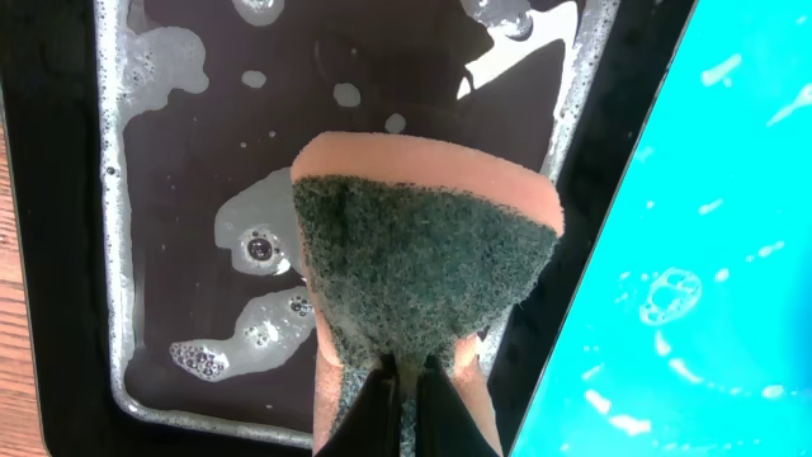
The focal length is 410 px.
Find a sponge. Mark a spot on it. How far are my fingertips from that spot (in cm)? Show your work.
Where the fingertips would meet: at (403, 376), depth ≈ 9.5 cm
Sponge: at (433, 221), depth ≈ 8.4 cm
Forward = object depth - fingertip depth = 8.4 - 9.5 = -1.1 cm
Right of the fingertips ≈ 0.6 cm
Down from the fingertips ≈ -3.5 cm
Straight-line distance = sqrt(forward^2 + right^2 + down^2) = sqrt((-1.1)^2 + 0.6^2 + (-3.5)^2) = 3.7 cm
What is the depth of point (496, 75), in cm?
14.6
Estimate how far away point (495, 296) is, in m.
0.09
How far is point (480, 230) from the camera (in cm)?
8.6
